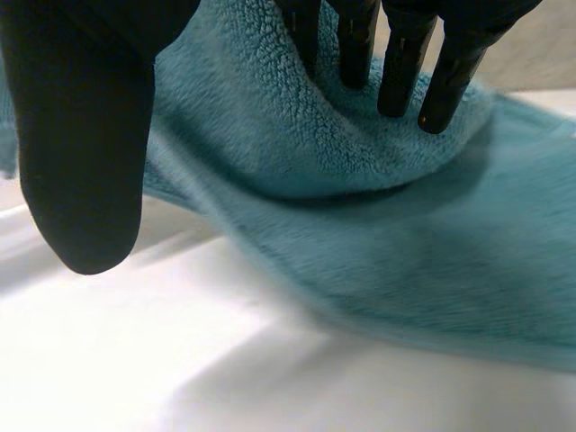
(1) how far is it the surface at (557, 76) to the surface at (556, 29)
A) 0.065 m
B) 0.106 m
C) 0.172 m
D) 0.040 m
Solution: A
(2) how far away is the surface at (534, 90) from the camera in this shot
A) 0.233 m
B) 0.558 m
C) 0.361 m
D) 0.151 m
Solution: B
(3) I need to know: is the surface at (574, 94) over 0.25 m from the camera?
A) No
B) Yes
Solution: B
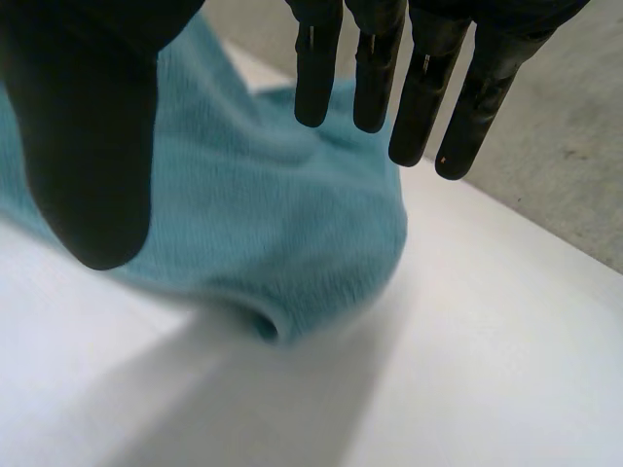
(4) how far is it the surface at (538, 356) to the surface at (534, 293)
A) 0.161 m
B) 0.095 m
C) 0.273 m
Solution: B
(5) how far away is the surface at (589, 170) from the camera in this shot
A) 0.530 m
B) 0.255 m
C) 0.123 m
D) 1.101 m
Solution: A
(6) I need to know: is the surface at (582, 171) over 0.3 m from the camera?
A) Yes
B) No
Solution: A
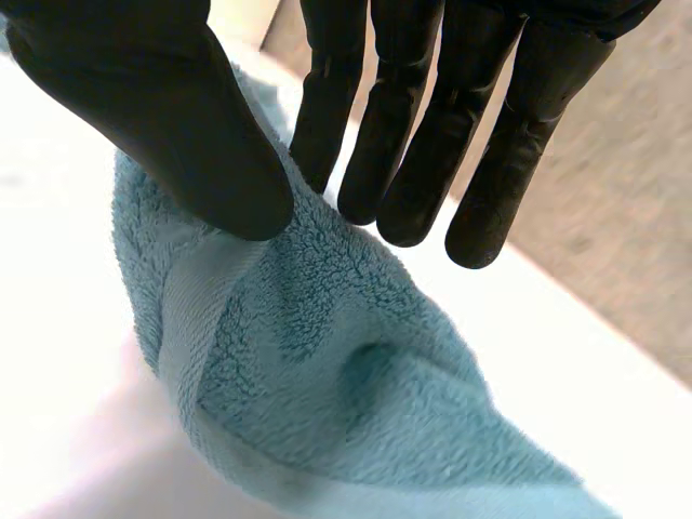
(7) how far is it the surface at (554, 229) to the surface at (633, 96)
A) 0.220 m
B) 0.441 m
Solution: A
(8) how far away is the surface at (290, 25) from the camera in this shot
A) 1.636 m
B) 0.524 m
C) 0.297 m
D) 0.926 m
Solution: D
(9) I need to know: is the surface at (654, 71) over 1 m from the camera?
A) No
B) Yes
Solution: A
